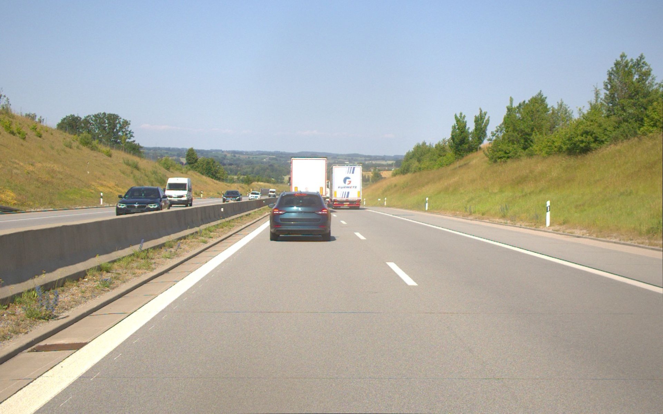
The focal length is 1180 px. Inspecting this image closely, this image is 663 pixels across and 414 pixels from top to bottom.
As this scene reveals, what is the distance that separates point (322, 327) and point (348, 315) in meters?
1.28

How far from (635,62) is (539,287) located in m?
60.9

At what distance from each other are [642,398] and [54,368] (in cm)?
483

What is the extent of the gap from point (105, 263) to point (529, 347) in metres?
9.99

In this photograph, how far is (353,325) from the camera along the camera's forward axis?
43.4ft

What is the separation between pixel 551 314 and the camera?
14628mm

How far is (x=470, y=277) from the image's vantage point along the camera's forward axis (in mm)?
20309

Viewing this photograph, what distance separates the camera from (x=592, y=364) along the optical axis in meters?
10.4

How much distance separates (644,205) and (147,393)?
38.1m

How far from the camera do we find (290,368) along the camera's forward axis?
10024 mm

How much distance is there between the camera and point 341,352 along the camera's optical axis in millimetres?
11102

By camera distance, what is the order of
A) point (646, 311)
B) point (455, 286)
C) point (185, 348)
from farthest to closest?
point (455, 286), point (646, 311), point (185, 348)

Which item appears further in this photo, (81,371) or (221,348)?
(221,348)

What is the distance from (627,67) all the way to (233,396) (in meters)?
71.0

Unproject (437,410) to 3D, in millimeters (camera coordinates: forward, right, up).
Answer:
(8211, 750, -1433)

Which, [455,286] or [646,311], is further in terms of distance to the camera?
[455,286]

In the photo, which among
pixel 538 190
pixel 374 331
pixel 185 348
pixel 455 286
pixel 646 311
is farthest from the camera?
pixel 538 190

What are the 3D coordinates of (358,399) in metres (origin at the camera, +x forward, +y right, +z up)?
(8.57, 0.21, -1.42)

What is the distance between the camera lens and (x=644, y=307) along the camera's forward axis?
15607 millimetres

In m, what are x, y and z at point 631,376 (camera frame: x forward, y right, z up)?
(9.74, 2.49, -1.42)

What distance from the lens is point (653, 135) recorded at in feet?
225

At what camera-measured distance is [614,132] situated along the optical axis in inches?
2890

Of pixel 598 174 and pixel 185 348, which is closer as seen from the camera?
pixel 185 348
